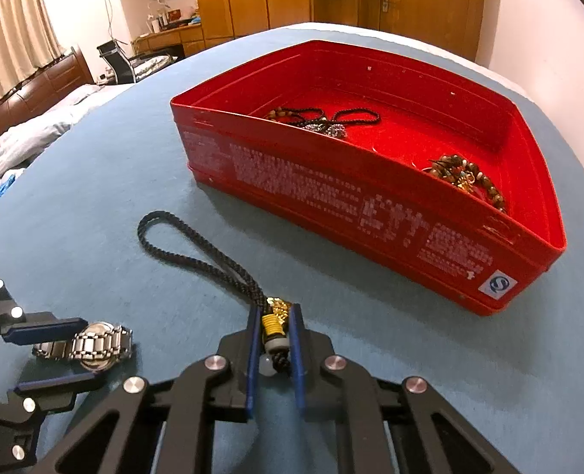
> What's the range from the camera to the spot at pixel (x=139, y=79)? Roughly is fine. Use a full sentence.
From the viewpoint of this photo, the spot at pixel (x=139, y=79) is 1.66 m away.
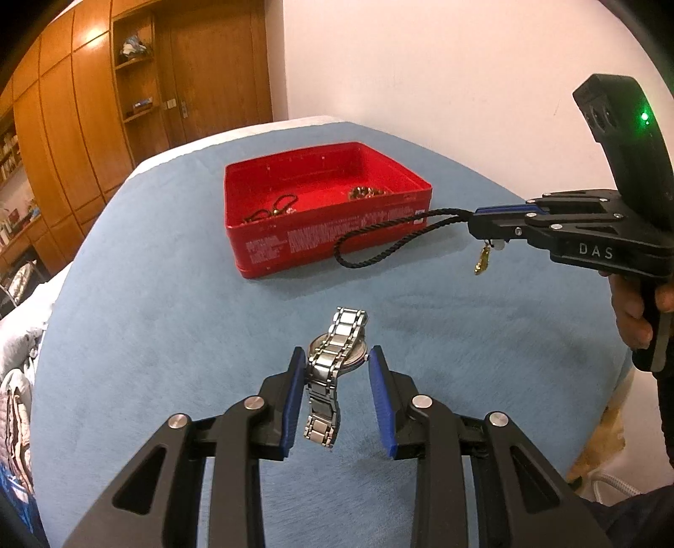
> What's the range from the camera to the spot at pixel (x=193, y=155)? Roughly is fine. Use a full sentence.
From the viewpoint of this photo, the spot at pixel (x=193, y=155) is 0.70 m away.
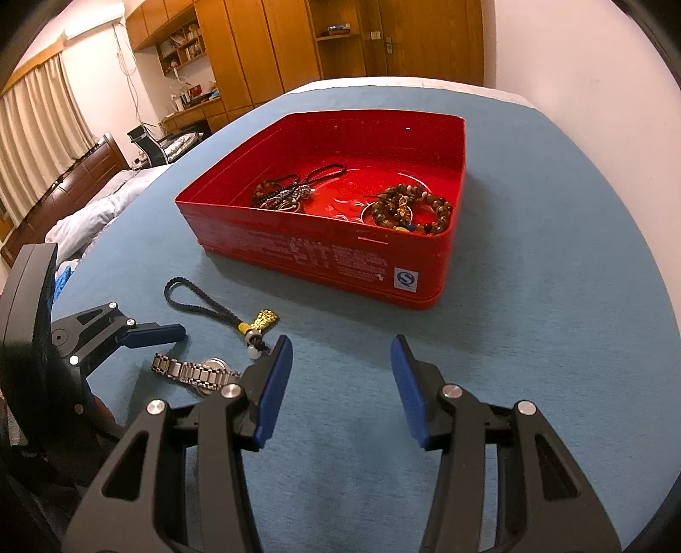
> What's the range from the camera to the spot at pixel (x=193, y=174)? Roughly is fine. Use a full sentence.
From the viewpoint of this photo, the spot at pixel (x=193, y=174) is 0.42 m away.
